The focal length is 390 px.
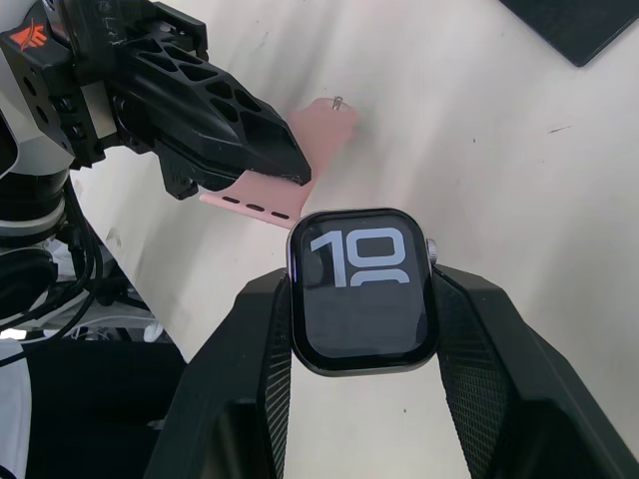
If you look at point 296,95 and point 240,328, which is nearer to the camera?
point 240,328

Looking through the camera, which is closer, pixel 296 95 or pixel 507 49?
pixel 507 49

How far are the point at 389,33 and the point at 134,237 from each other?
11.70 inches

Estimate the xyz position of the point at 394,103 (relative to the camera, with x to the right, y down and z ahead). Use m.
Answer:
(0.036, -0.066, 0.193)

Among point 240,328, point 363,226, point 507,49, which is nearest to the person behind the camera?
point 240,328

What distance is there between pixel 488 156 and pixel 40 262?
12.50 inches

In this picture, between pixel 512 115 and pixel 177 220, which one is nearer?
pixel 512 115

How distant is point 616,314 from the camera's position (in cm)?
12.2

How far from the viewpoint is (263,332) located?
0.068 metres

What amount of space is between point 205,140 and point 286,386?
7.5 centimetres

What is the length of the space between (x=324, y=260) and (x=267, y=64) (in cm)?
21.9

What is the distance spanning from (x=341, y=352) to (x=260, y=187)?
53mm

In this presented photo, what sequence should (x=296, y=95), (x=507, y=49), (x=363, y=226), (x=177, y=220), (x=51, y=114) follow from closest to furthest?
(x=363, y=226) < (x=51, y=114) < (x=507, y=49) < (x=296, y=95) < (x=177, y=220)

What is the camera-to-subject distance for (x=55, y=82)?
117 millimetres

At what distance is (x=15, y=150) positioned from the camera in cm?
16.1

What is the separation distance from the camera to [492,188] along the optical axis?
0.507ft

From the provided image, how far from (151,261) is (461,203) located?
0.913ft

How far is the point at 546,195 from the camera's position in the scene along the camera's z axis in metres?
0.141

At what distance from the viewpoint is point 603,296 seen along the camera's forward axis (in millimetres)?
125

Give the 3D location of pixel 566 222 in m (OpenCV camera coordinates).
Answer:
(0.085, -0.006, 0.135)

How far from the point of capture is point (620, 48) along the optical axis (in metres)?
0.133

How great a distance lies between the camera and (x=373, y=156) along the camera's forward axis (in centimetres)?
19.7

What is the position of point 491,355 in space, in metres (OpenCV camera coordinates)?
(0.027, 0.019, 0.063)
